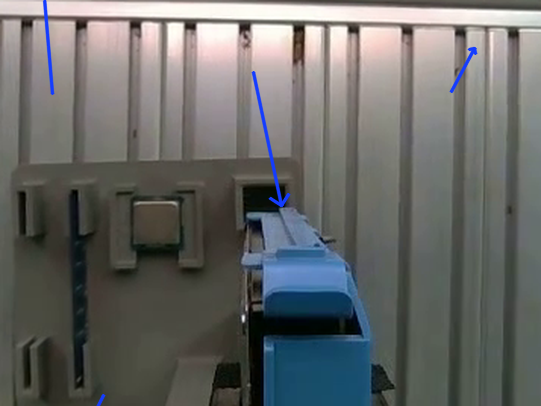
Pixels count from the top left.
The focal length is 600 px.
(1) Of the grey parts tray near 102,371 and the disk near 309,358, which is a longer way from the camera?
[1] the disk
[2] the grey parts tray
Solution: [2]
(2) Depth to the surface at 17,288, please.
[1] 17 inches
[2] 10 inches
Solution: [1]
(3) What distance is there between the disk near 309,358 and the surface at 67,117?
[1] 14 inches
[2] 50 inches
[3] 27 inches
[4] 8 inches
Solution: [1]
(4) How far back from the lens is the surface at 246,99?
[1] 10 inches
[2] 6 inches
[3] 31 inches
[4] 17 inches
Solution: [4]
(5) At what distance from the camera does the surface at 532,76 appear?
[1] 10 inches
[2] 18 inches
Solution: [2]
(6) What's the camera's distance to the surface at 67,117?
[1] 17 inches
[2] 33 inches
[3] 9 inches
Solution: [1]
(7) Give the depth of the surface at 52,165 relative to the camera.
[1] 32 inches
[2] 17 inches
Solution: [2]
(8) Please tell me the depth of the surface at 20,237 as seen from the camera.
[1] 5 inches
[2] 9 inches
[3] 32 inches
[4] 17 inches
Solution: [4]
